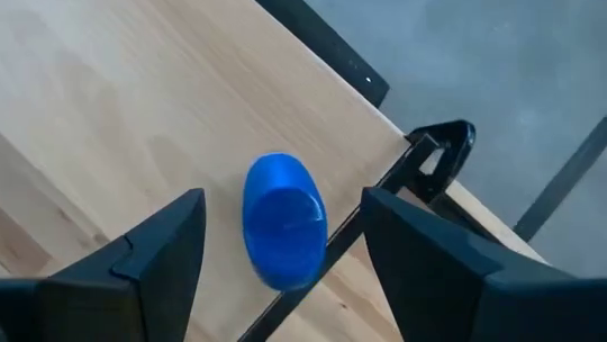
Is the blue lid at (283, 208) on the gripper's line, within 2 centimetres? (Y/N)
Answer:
N
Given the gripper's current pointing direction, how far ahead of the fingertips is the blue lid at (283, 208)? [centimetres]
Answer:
Projected onto the approach axis, the distance from the fingertips to the blue lid at (283, 208) comes to 5.1 centimetres.
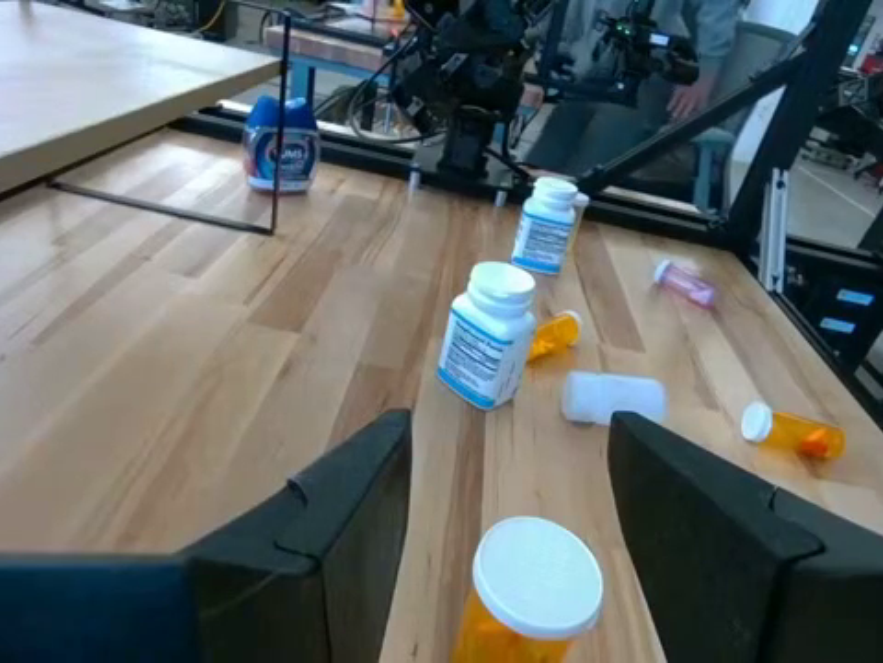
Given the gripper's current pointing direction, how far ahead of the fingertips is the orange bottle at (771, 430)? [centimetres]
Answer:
Projected onto the approach axis, the distance from the fingertips to the orange bottle at (771, 430) comes to 26.5 centimetres.
